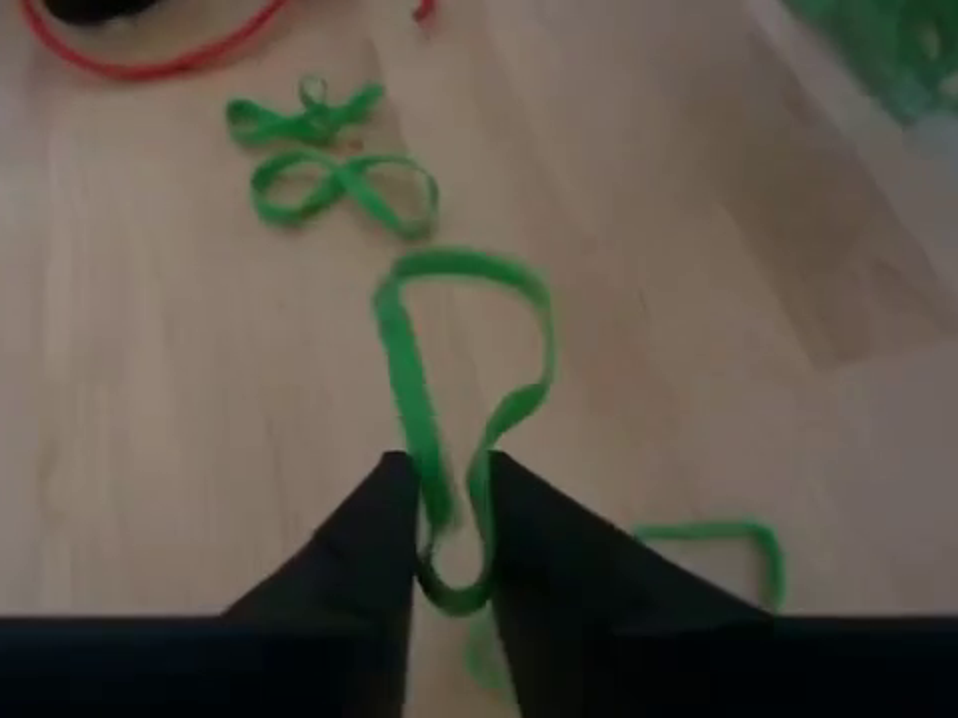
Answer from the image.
Operator: depth from camera for the red-wired spool
Report lengths in centimeters.
Robot: 25.0
Operator: How far left or right of the fingertips is the red-wired spool in centimeters? Positive means right.
Robot: -8.2
Operator: How far vertically does the red-wired spool sit from the gripper's forward line, in the gripper's own frame in centimeters? Use signs: + is up.
Robot: +8.4
